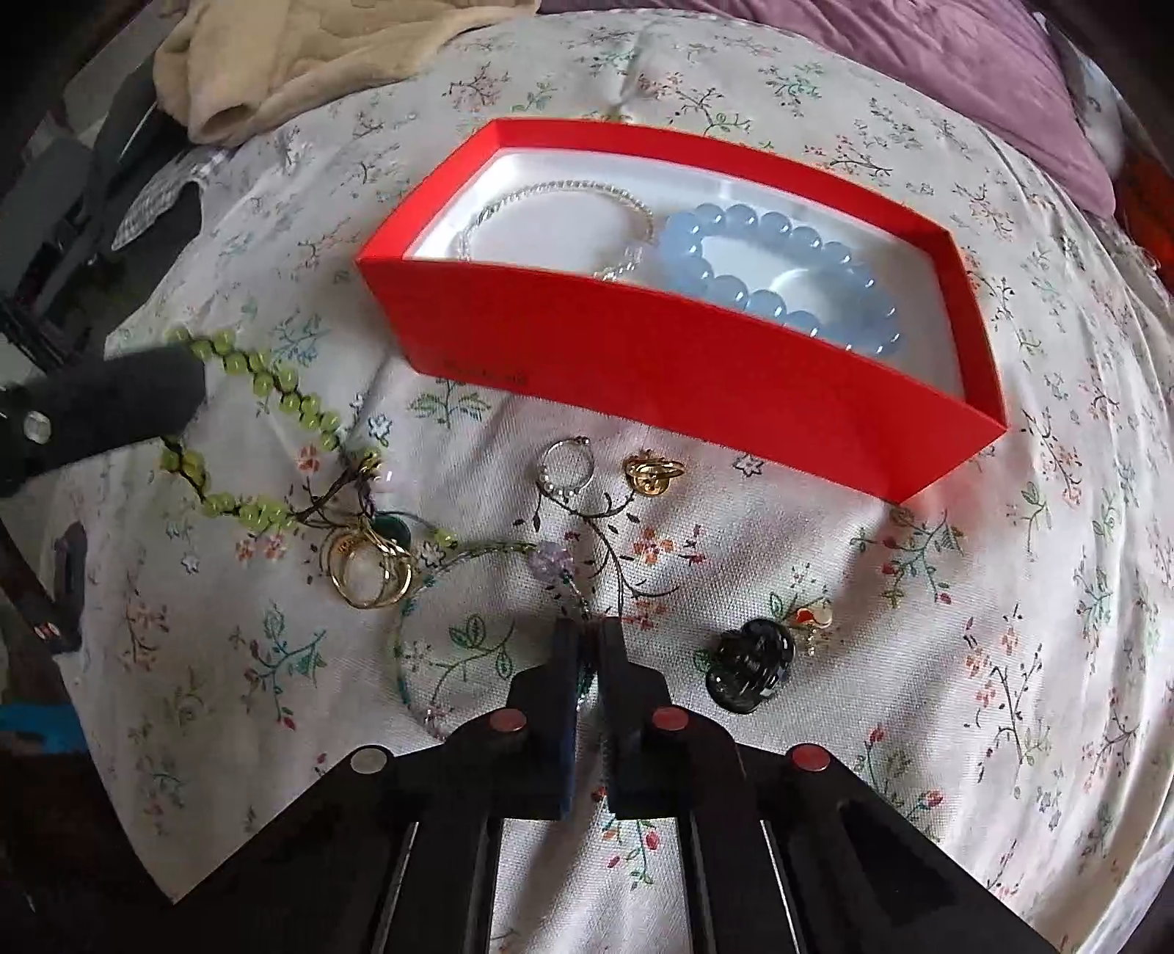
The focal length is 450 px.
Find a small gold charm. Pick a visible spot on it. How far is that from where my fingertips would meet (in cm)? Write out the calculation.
Where the fingertips would meet: at (592, 640), depth ~ 12.9 cm
Small gold charm: at (650, 472), depth ~ 13.3 cm
Forward = object depth - fingertip depth = 13.3 - 12.9 = 0.4 cm
Right of the fingertips ~ 1.7 cm
Down from the fingertips ~ -4.9 cm
Straight-line distance = sqrt(forward**2 + right**2 + down**2) = sqrt(0.4**2 + 1.7**2 + (-4.9)**2) = 5.2 cm
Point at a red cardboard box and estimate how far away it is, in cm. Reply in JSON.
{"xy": [698, 369], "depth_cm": 10.5}
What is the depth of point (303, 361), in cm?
15.0
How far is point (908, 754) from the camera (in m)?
0.099
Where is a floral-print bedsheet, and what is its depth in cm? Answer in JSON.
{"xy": [226, 684], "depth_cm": 11.3}
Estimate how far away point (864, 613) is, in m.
0.116
